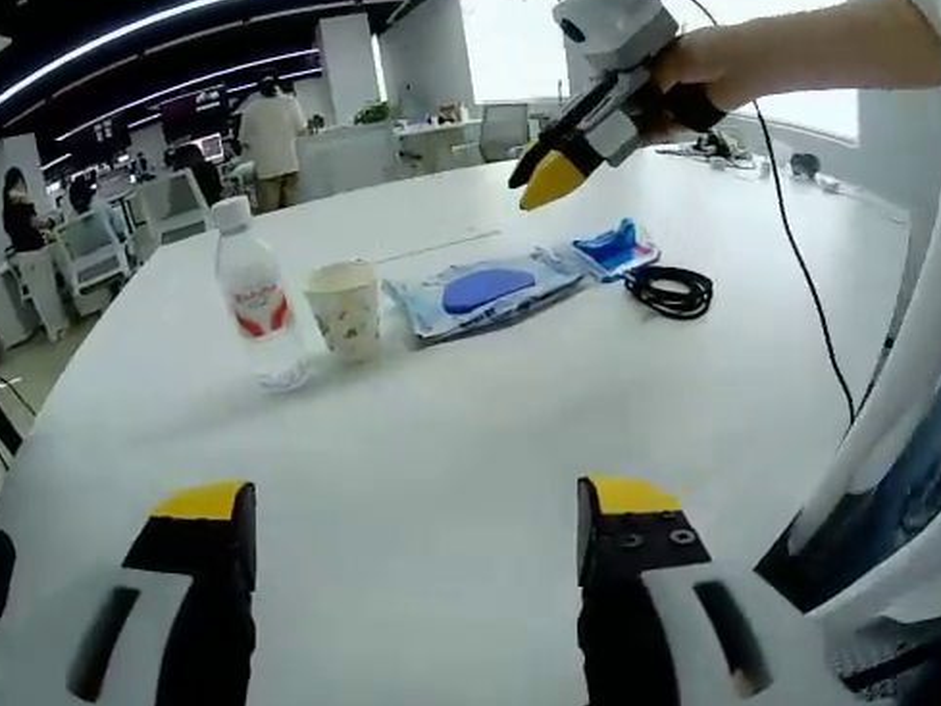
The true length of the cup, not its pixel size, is 91 millimetres.
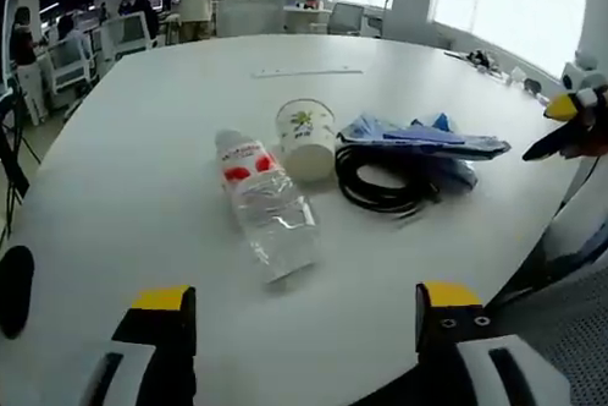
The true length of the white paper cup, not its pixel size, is 95 millimetres.
